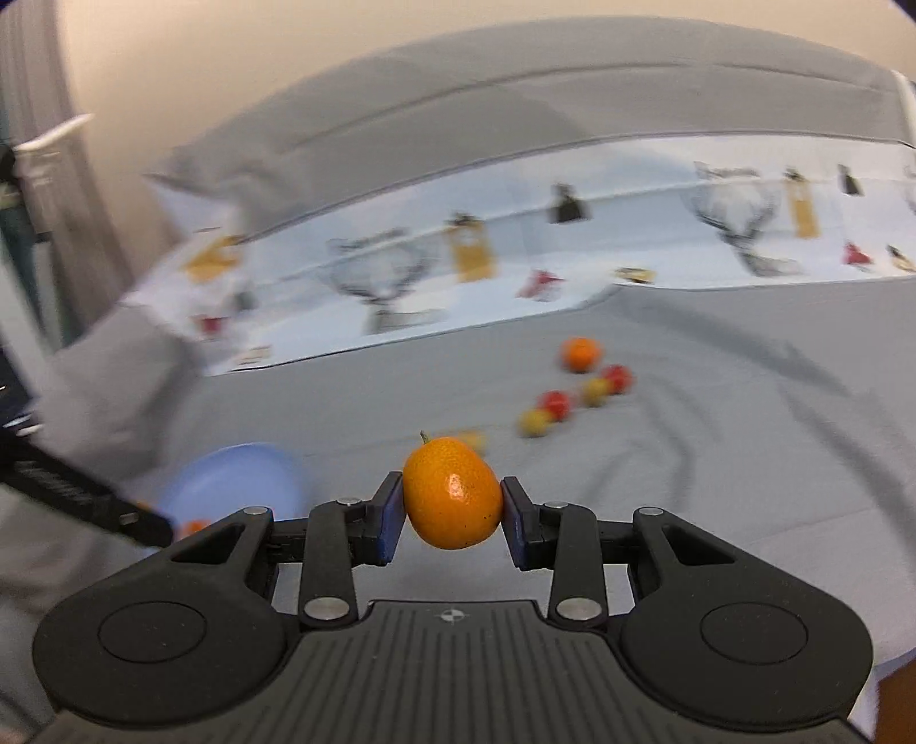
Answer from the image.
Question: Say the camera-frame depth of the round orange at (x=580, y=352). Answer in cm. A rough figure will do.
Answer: 44

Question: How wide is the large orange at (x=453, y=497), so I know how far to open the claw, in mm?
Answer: 29

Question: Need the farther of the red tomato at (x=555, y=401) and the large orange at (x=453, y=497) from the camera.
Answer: red tomato

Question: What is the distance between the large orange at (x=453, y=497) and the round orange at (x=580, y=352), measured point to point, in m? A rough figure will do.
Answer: 0.36

